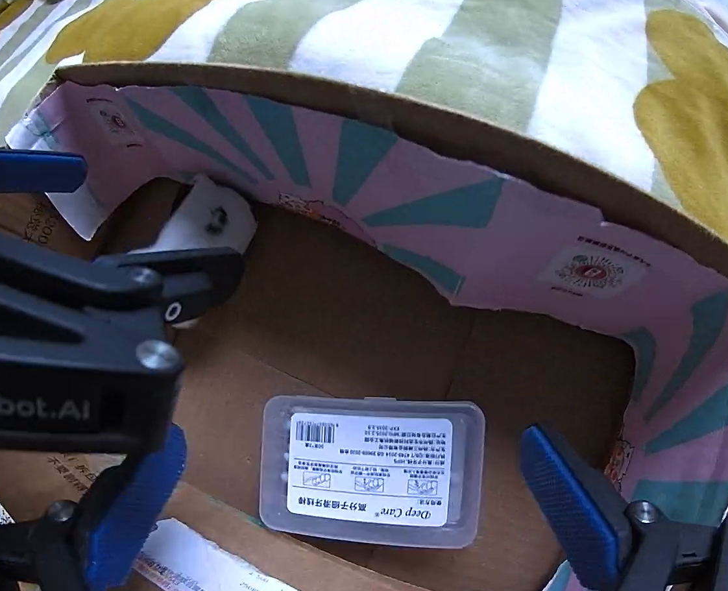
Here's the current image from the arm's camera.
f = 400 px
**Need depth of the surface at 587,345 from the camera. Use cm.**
17.1

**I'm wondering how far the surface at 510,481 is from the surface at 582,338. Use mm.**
76

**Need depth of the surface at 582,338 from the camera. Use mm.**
172

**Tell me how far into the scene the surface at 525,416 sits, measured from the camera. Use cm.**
16.6

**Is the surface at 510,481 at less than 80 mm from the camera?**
No.

